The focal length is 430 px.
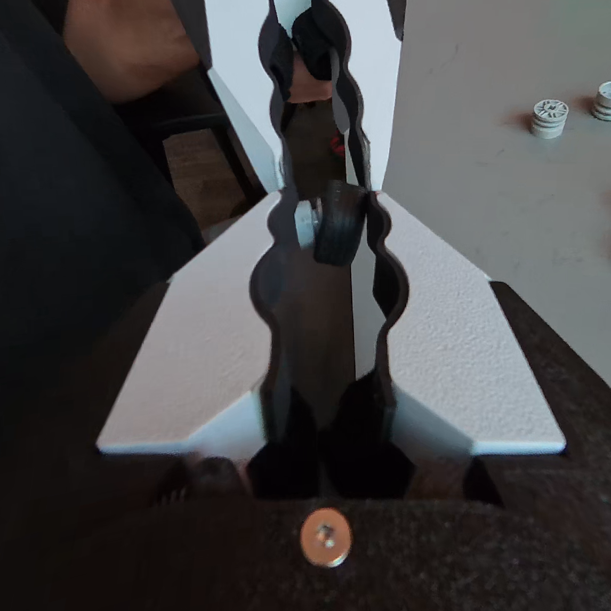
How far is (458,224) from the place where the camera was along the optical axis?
0.212 metres

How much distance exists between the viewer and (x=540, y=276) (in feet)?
0.620

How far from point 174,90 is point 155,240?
178 mm

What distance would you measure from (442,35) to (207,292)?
1.029ft

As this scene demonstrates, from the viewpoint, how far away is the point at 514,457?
64 millimetres

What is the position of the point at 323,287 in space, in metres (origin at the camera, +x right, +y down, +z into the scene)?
(0.010, -0.011, 0.218)

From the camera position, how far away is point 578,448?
0.064m

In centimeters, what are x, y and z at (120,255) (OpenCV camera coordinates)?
(-11.6, -3.5, 27.8)

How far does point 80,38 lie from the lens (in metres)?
0.302

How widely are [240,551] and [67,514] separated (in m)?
0.025

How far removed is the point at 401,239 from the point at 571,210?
0.148 metres

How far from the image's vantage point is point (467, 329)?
82 mm

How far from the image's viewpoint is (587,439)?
0.065 meters

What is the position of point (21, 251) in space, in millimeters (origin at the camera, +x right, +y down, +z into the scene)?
(-138, -29, 219)

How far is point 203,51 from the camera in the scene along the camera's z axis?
15.1cm

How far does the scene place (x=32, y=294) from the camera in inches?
8.70

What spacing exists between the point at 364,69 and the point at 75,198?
0.188 m
